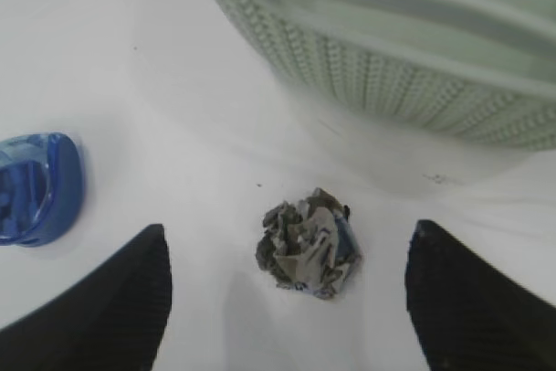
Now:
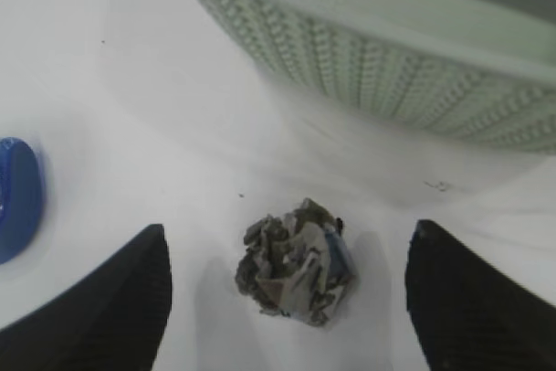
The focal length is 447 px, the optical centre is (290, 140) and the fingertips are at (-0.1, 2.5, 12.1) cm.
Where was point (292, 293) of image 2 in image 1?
[306, 267]
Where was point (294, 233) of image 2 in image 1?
[306, 217]
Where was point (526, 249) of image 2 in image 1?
[511, 235]
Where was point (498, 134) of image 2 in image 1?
[485, 132]
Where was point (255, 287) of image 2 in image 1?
[272, 263]
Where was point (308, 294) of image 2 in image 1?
[319, 268]
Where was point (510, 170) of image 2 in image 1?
[500, 165]
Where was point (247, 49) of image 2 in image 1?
[268, 58]
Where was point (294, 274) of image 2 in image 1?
[307, 250]
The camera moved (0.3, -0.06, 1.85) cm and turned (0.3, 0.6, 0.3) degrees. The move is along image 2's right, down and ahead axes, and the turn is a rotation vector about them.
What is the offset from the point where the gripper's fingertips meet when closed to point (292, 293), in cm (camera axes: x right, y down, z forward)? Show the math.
Same point in image 1: (306, 267)
Lens distortion: small
With the camera's turn undone = (306, 267) rotated by (-0.3, -0.6, -0.3) degrees = (302, 269)
Shift in y = 269 − 293 = -24 px
Pixels from centre = 269 − 140 = 129 px
Depth = (focal length × move down − pixels from centre × move ahead) ÷ shift = (447 × (-0.06) − 129 × 1.85) ÷ (-24) = (-26.82 − 238.65) ÷ (-24) = -265.47 ÷ (-24) = 11.1 cm
Right of the camera = (x − centre x) × depth ÷ focal length = (292 − 290) × 11.1 ÷ 447 = 0.0 cm
Down from the camera = (y − centre y) × depth ÷ focal length = (293 − 140) × 11.1 ÷ 447 = 3.8 cm
Offset = (right, down, depth) − fingertips = (0.0, 3.8, 11.1) − (-0.1, 2.5, 12.1) = (0.1, 1.3, -1.0) cm
Between the fingers? yes
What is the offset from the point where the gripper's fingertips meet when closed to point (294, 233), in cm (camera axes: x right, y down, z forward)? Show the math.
Same point in image 1: (306, 217)
Lens distortion: small
With the camera's turn undone = (306, 217) rotated by (-0.3, -0.6, -0.3) degrees = (302, 219)
Shift in y = 219 − 233 = -14 px
Pixels from centre = 219 − 140 = 79 px
Depth = (focal length × move down − pixels from centre × move ahead) ÷ shift = (447 × (-0.06) − 79 × 1.85) ÷ (-14) = (-26.82 − 146.15) ÷ (-14) = -172.97 ÷ (-14) = 12.4 cm
Right of the camera = (x − centre x) × depth ÷ focal length = (294 − 290) × 12.4 ÷ 447 = 0.1 cm
Down from the camera = (y − centre y) × depth ÷ focal length = (233 − 140) × 12.4 ÷ 447 = 2.6 cm
Offset = (right, down, depth) − fingertips = (0.1, 2.6, 12.4) − (-0.1, 2.5, 12.1) = (0.2, 0.1, 0.3) cm
Between the fingers? yes
